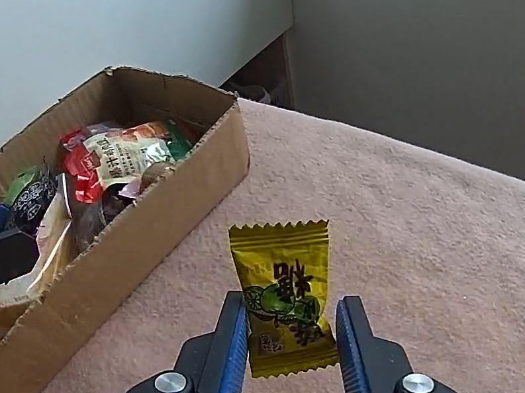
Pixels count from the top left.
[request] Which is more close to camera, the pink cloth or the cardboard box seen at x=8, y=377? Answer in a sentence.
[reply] Of the pink cloth and the cardboard box seen at x=8, y=377, the lower depth value goes to the cardboard box.
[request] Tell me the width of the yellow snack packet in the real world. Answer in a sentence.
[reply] To grasp the yellow snack packet, the gripper must open about 2.3 centimetres.
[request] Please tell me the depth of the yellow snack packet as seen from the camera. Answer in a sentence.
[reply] From where the picture was taken, the yellow snack packet is about 11.0 centimetres away.
